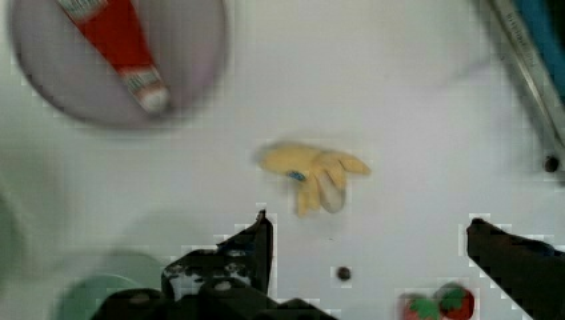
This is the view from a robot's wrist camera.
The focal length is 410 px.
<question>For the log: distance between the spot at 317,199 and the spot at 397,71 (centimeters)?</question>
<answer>The distance is about 18.4 centimeters.</answer>
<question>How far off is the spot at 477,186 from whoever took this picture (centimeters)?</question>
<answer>The camera is 49.4 centimeters from the spot at 477,186.</answer>
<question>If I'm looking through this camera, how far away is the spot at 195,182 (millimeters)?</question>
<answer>The camera is 495 millimeters from the spot at 195,182.</answer>
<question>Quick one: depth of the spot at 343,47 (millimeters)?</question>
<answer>505 millimeters or so.</answer>
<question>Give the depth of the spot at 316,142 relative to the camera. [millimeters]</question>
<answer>It's about 498 millimeters away.</answer>
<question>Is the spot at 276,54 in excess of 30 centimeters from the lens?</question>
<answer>yes</answer>
